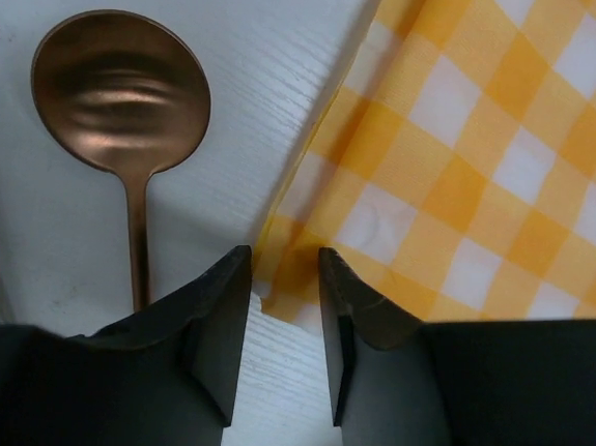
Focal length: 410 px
Is the checkered cloth seen at x=465, y=171 at a distance of more than 17 cm from the gripper's fingertips, in a straight line? Yes or no?
no
To reach the checkered cloth seen at x=465, y=171, does the copper spoon bowl seen at x=120, y=88 need to go left or right, judging by the image?
right
The copper spoon bowl seen at x=120, y=88 doesn't move. Which direction in the frame, up or down, does the checkered cloth seen at x=465, y=171 have to travel to reach it?
up
